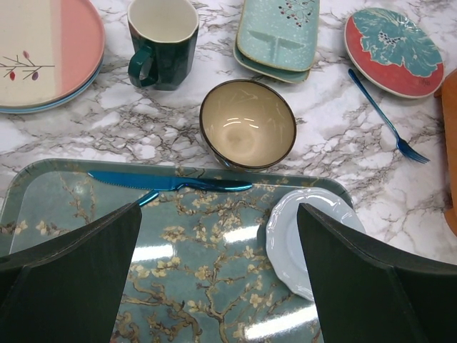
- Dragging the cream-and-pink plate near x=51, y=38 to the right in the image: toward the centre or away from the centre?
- toward the centre
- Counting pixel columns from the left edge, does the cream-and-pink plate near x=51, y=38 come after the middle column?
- no
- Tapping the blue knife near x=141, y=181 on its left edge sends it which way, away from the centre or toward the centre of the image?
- toward the centre
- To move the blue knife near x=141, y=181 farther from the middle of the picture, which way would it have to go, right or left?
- left
